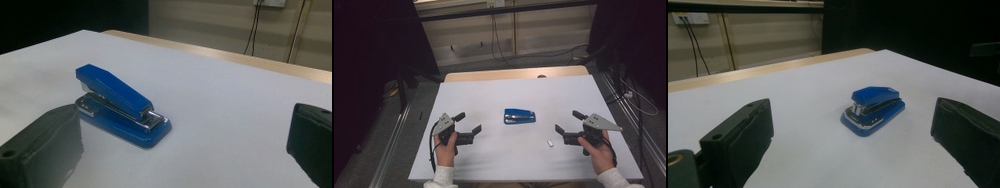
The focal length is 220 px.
* **distant one of pixel (177, 38), the stapler at (120, 106):** Pixel (177, 38)
* **further back: pixel (133, 167) or pixel (97, 100):** Pixel (97, 100)
* **pixel (105, 102)-pixel (283, 3) closer to camera:** Pixel (105, 102)
* **depth at pixel (110, 108):** 10.6 in
* **pixel (103, 54) z distance from camera:** 19.5 in
